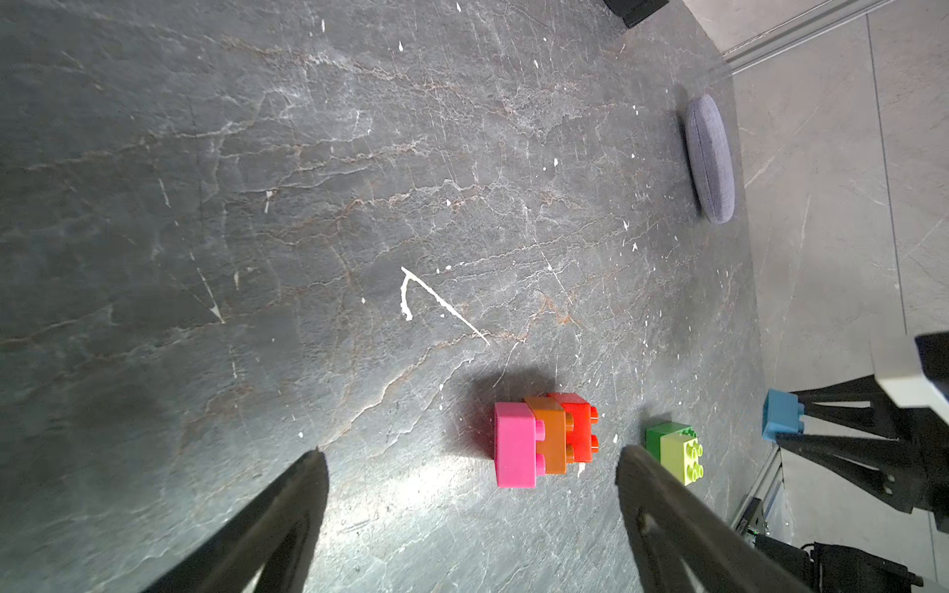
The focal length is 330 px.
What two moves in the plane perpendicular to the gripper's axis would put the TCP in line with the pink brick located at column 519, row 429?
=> Shift 2.3 cm to the right and 4.8 cm down.
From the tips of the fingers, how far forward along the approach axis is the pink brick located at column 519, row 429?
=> The pink brick located at column 519, row 429 is 5.5 cm ahead.
